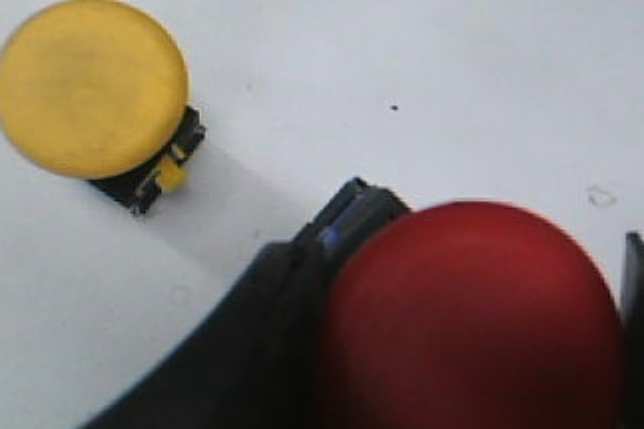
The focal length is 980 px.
**Question:** Range to the yellow button located at [90, 88]?
**Answer:** Measured from the camera, the yellow button located at [90, 88] is 20.5 cm away.

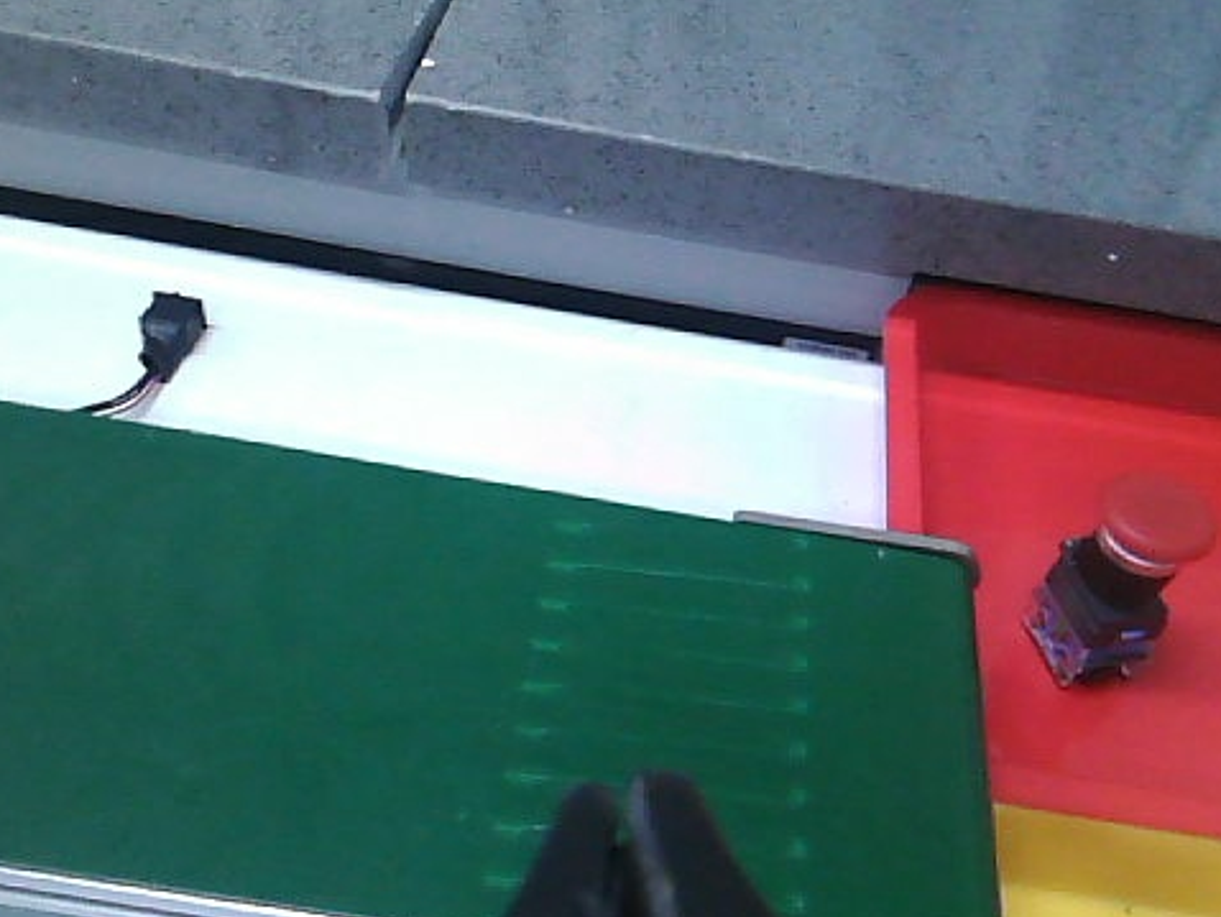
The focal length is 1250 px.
**Question:** Range to the red-capped button located at [1160, 524]?
**Answer:** Measured from the camera, the red-capped button located at [1160, 524] is 39.1 cm away.

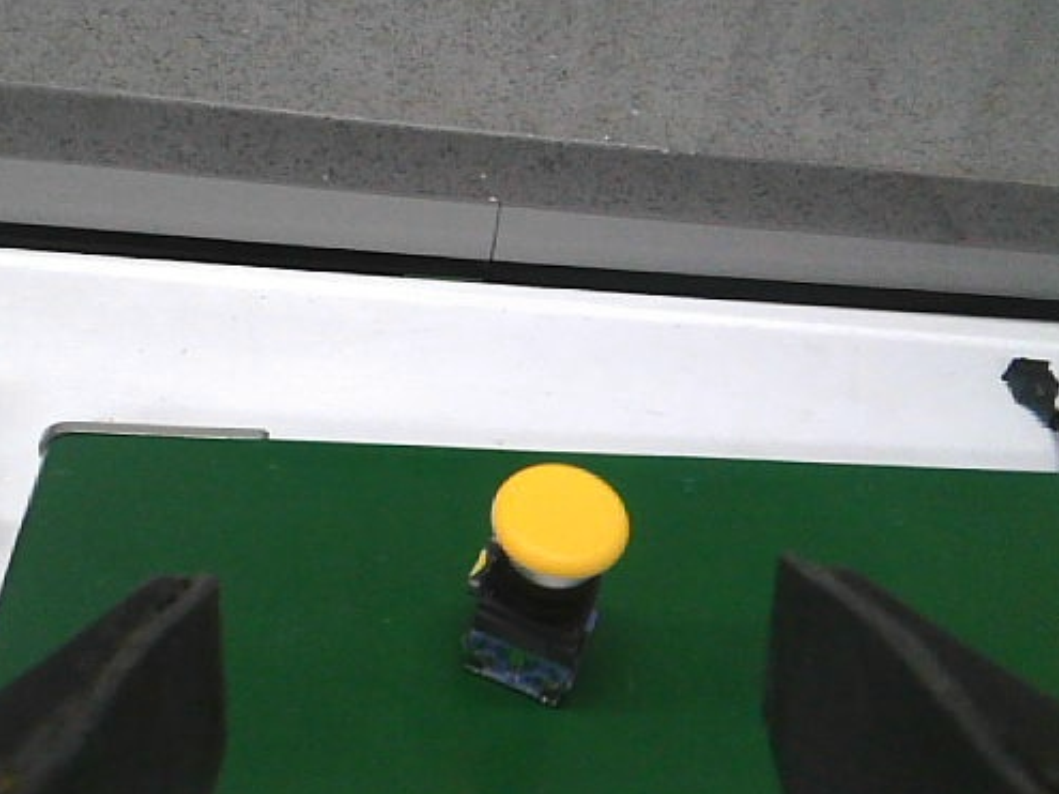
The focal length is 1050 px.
**Question:** Range to the yellow button located at [561, 523]?
**Answer:** Measured from the camera, the yellow button located at [561, 523] is 29.1 cm away.

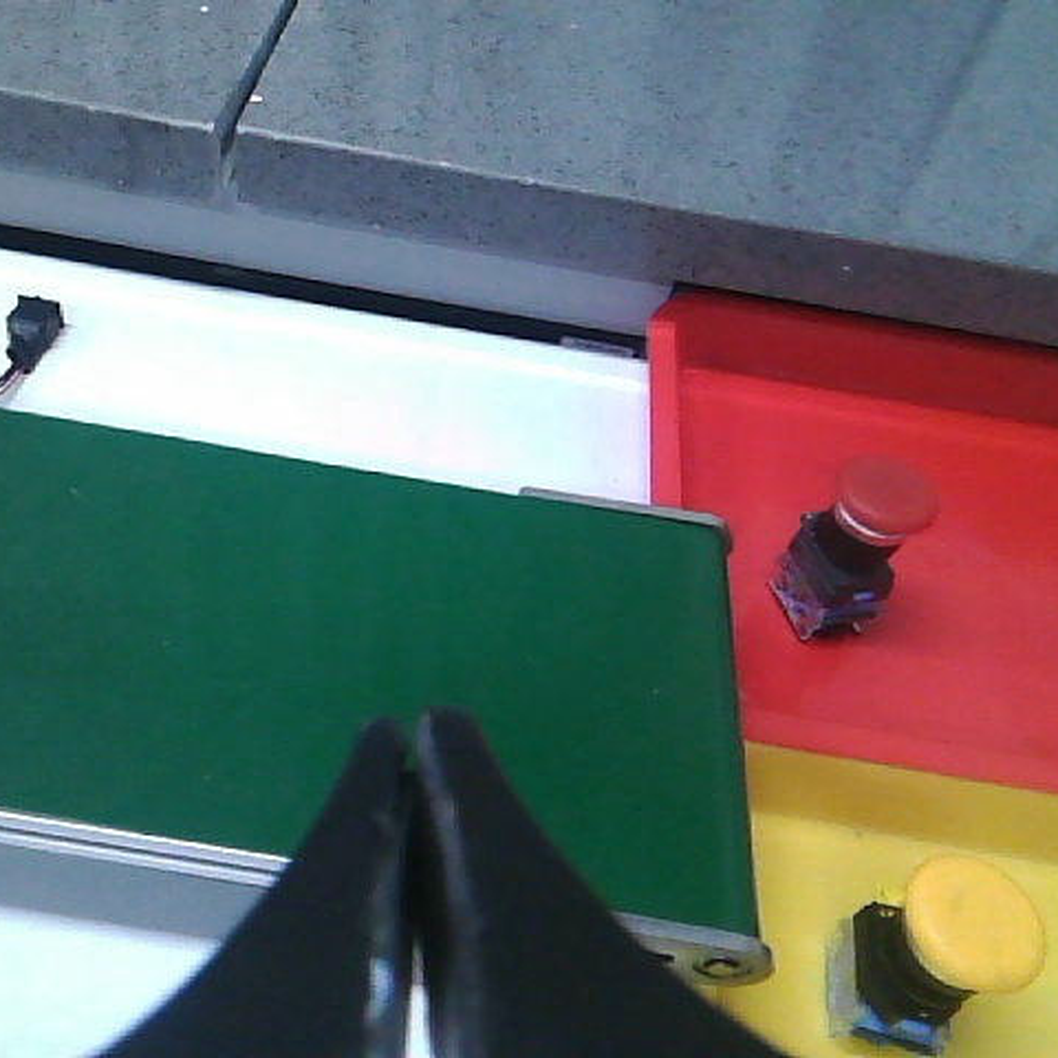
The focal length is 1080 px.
**Question:** Range to the red tray located at [981, 677]?
**Answer:** Measured from the camera, the red tray located at [981, 677] is 43.2 cm away.

